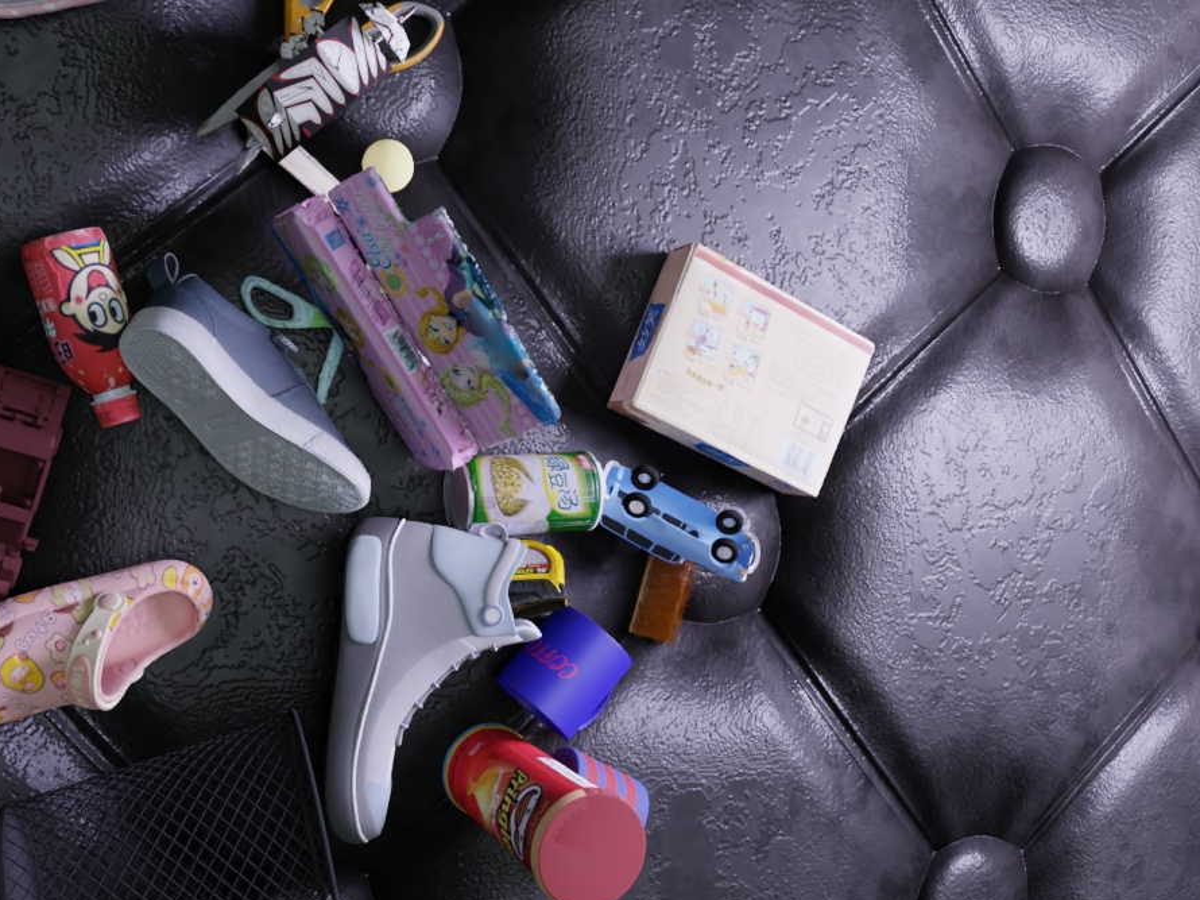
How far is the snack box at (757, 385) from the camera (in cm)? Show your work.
Opposite edges: (641, 320), (848, 421)
Physical size across the view ≈ 20.4 cm
Apparent size = √((848 − 641)² + (421 − 320)²) = 230 px
Focal length ≈ 1240 px
Distance from the camera = focal length × physical size ÷ apparent size = 1240 × 20.4 ÷ 230 = 110.0 cm
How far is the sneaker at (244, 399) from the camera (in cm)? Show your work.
Opposite edges: (147, 271), (370, 499)
Physical size across the view ≈ 23.8 cm
Apparent size = √((370 − 147)² + (499 − 271)²) = 319 px
Distance from the camera = focal length × physical size ÷ apparent size = 1240 × 23.8 ÷ 319 = 92.5 cm
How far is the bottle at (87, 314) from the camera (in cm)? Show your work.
Opposite edges: (61, 232), (119, 424)
Physical size across the view ≈ 14.4 cm
Apparent size = √((119 − 61)² + (424 − 232)²) = 201 px
Distance from the camera = focal length × physical size ÷ apparent size = 1240 × 14.4 ÷ 201 = 88.8 cm
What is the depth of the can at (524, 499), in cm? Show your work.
Opposite edges: (444, 498), (604, 491)
Physical size across the view ≈ 13.2 cm
Apparent size = √((604 − 444)² + (498 − 491)²) = 160 px
Distance from the camera = focal length × physical size ÷ apparent size = 1240 × 13.2 ÷ 160 = 102.3 cm
